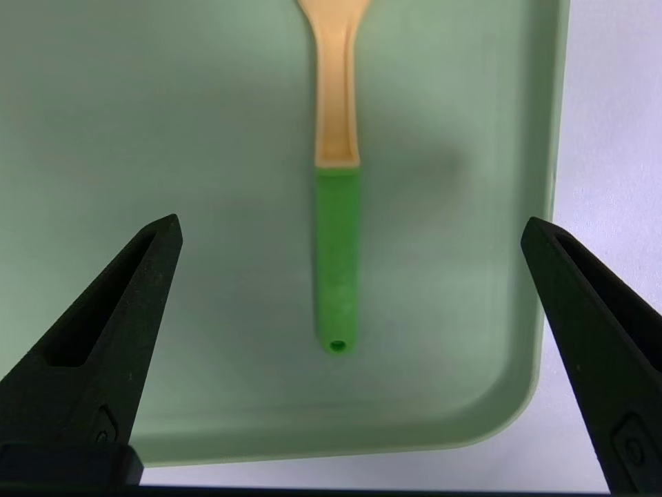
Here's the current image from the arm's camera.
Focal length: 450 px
### what is the distance from camera to the point at (187, 335) minus the distance to the point at (70, 425)
[a] 0.195 m
[b] 0.119 m
[c] 0.072 m
b

### Depth of the point at (517, 390) from the viewer?
[a] 0.185 m
[b] 0.387 m
a

### How far away from the viewer does the point at (538, 453) sit?
[a] 0.051 m
[b] 0.203 m
[c] 0.405 m
[d] 0.102 m
b

### Give the depth of the point at (392, 90) relative to the camera.
[a] 0.467 m
[b] 0.147 m
[c] 0.833 m
[d] 0.262 m
b

### So how far is the point at (392, 90) from the point at (517, 390)?
[a] 0.129 m
[b] 0.066 m
a

### From this vantage point, how far off is the point at (600, 379)?
[a] 0.086 m
[b] 0.148 m
a

### How far into the scene is the point at (126, 462), counting from the camera?
[a] 0.012 m
[b] 0.123 m
[c] 0.026 m
[d] 0.057 m
d

